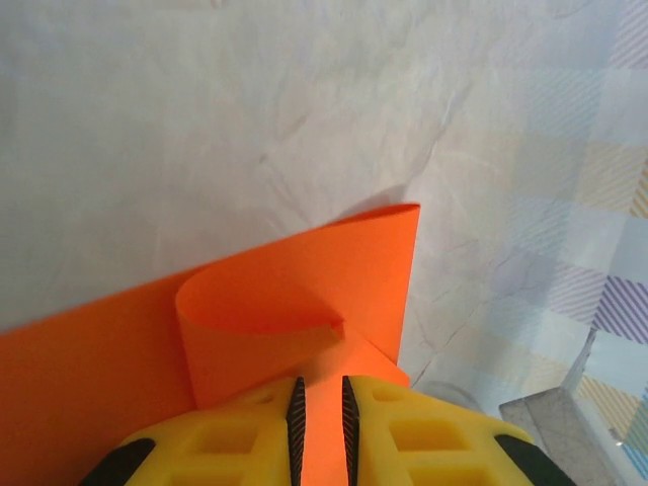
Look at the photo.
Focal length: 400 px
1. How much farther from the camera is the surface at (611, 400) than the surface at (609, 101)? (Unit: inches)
14.4
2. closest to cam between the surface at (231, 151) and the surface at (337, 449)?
surface at (231, 151)
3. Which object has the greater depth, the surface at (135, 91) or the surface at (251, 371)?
surface at (251, 371)
